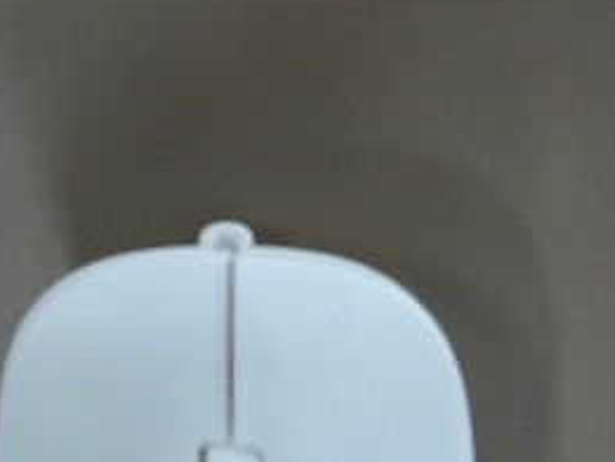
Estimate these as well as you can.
the surface at 173,111 to the surface at 338,208 dist: 25 millimeters
sensor-to-surface at 335,12 distance: 137 millimeters
depth reading for the surface at 267,364: 142 millimeters
farther from lens, the surface at 173,111 or the surface at 531,441: the surface at 531,441
dist the surface at 531,441 to the surface at 267,364: 50 millimeters
depth of the surface at 338,208: 152 millimeters
the surface at 274,83 z-depth: 143 millimeters
the surface at 220,444 depth: 145 millimeters
